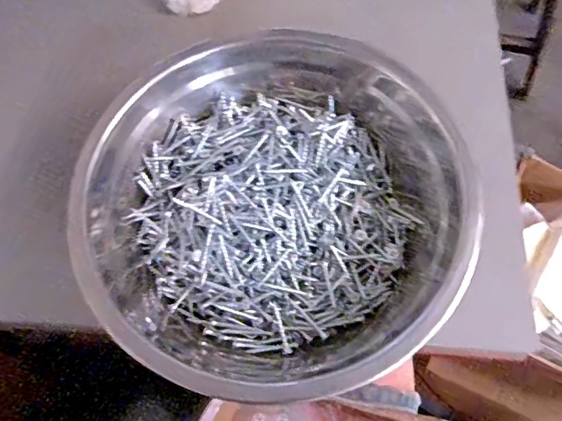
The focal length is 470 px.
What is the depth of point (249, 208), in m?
0.303
